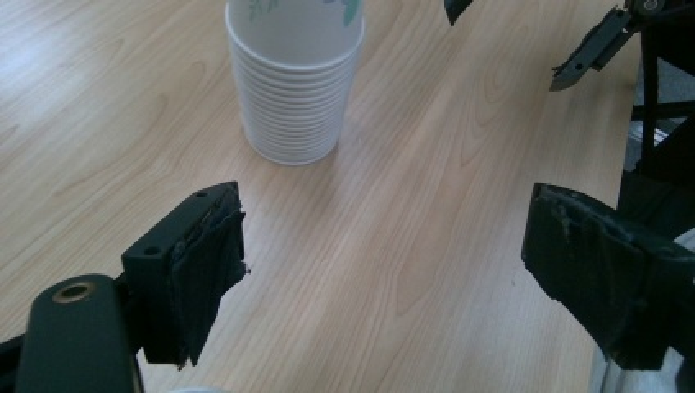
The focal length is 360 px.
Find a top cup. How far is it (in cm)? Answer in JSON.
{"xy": [300, 33], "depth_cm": 15.8}
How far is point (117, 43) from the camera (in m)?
0.28
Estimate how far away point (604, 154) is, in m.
0.31
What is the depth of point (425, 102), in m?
0.30
